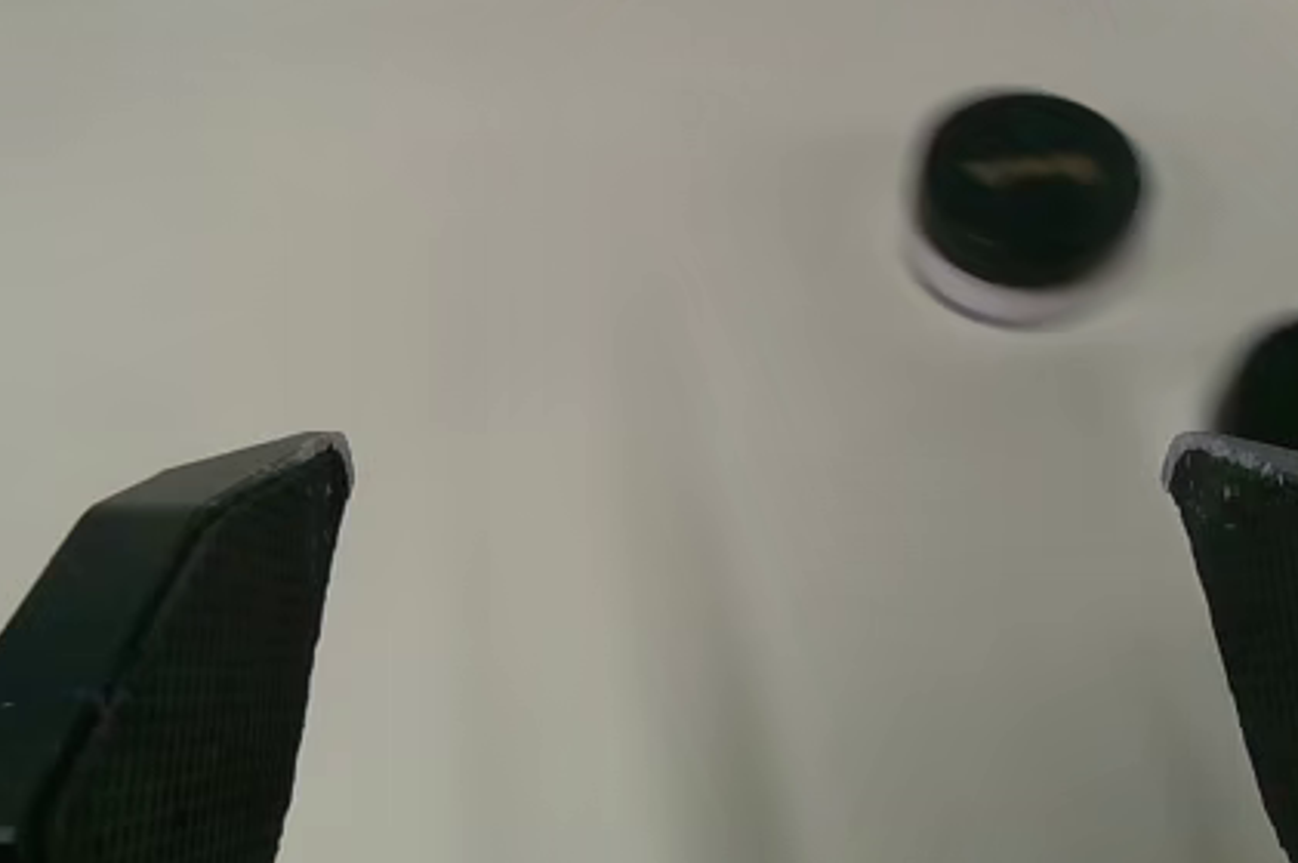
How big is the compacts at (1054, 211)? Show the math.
Physical size ≈ 4.8 cm
Edges: (914, 200), (1138, 218)
Size in pixels = √((1138 - 914)² + (218 - 200)²) = 225 px
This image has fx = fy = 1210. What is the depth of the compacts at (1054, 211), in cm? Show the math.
Depth = focal length · physical size / size in pixels = 1210 · 4.8 / 225 = 25.8 cm
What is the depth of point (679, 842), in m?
0.212
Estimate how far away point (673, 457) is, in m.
0.261
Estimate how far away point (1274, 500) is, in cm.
8.7
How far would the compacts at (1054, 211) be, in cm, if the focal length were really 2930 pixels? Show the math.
Depth = focal length · physical size / size in pixels = 2930 · 4.8 / 225 = 62.5 cm
